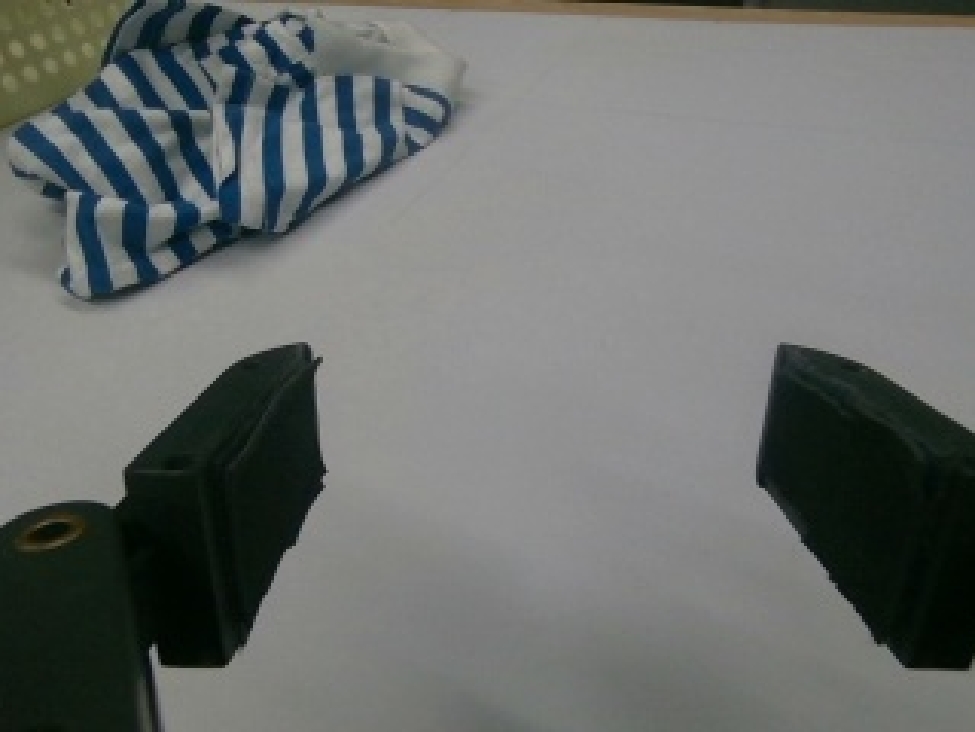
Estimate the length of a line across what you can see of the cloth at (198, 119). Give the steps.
Actual span ~ 21.1 cm
Endpoints: (31, 185), (420, 33)
Span in pixels = sqrt((420 - 31)**2 + (185 - 33)**2) = 418 px
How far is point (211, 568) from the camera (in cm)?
6.8
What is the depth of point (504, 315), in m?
0.234
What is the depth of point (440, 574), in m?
0.163
